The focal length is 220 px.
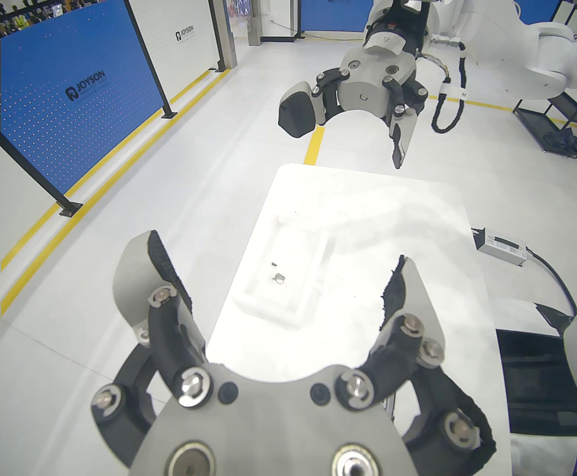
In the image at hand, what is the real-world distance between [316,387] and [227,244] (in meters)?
1.333

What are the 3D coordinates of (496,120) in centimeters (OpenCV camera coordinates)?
(234.8, -129.6, 208.2)

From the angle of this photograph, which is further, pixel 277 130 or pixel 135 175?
pixel 277 130

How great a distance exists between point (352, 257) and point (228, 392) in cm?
53.6

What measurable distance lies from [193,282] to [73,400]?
2.481 feet

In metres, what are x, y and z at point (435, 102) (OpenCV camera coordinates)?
(1.806, -1.584, 2.316)

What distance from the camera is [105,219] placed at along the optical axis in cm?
155.9

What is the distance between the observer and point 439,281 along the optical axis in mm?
504

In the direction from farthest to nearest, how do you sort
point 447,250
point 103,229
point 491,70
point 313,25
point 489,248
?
point 313,25, point 491,70, point 103,229, point 489,248, point 447,250

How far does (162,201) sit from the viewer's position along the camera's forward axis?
1.627m

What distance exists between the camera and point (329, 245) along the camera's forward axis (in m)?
0.577

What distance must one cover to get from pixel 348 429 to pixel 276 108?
2.801 metres

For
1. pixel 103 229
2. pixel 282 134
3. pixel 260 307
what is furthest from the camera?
pixel 282 134

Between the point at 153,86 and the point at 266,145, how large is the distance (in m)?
1.412

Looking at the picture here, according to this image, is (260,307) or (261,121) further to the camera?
(261,121)

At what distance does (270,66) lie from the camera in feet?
10.498

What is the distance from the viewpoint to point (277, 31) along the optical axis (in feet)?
12.858

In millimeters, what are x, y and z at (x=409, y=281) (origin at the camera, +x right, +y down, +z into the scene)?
(62, 18, 99)

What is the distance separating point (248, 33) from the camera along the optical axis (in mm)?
3827

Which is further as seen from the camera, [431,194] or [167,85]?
[167,85]

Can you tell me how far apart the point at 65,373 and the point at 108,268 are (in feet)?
1.926

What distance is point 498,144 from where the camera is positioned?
6.044 ft

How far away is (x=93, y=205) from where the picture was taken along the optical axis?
5.438 feet
